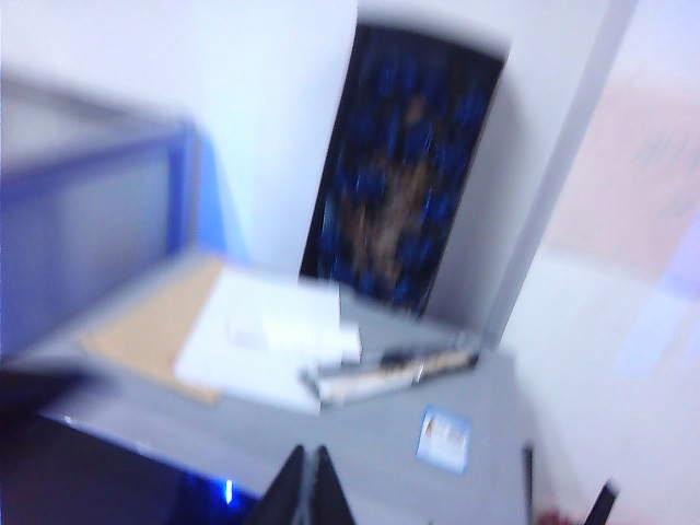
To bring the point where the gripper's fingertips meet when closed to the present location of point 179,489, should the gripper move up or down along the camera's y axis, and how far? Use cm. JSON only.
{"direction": "down", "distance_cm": 14.3}

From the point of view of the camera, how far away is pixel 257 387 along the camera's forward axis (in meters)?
0.471

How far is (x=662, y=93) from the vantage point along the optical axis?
54.6 cm

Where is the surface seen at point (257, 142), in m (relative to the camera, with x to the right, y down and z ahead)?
(-0.178, -0.213, 0.897)

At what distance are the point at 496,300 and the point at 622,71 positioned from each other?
0.429 metres

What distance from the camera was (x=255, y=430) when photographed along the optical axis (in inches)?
16.94

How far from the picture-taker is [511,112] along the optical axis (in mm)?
769

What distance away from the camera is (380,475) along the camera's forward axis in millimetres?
418

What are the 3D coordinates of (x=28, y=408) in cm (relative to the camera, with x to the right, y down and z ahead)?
(-14.2, 6.4, 21.6)

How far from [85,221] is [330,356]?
42.0 cm

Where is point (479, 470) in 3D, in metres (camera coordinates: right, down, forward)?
(0.109, 0.186, 0.443)

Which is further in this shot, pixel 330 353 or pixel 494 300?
pixel 494 300

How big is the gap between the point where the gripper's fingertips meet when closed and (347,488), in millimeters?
338

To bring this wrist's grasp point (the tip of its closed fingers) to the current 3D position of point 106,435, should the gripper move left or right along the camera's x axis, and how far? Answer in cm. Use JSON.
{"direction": "left", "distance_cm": 18.6}

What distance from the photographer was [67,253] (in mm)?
686

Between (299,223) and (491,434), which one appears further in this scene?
(299,223)

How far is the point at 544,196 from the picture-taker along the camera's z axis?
732 mm

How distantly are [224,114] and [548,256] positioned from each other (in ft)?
1.973

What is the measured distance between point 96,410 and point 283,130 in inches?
23.22

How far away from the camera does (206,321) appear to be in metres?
0.541

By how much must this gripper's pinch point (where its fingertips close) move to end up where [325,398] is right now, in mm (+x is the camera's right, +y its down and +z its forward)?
(-20, 94, 378)

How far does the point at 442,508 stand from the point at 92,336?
35.3cm

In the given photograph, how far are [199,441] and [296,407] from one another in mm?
91

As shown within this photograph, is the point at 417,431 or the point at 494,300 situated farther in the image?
the point at 494,300

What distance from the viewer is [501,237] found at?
85.7cm
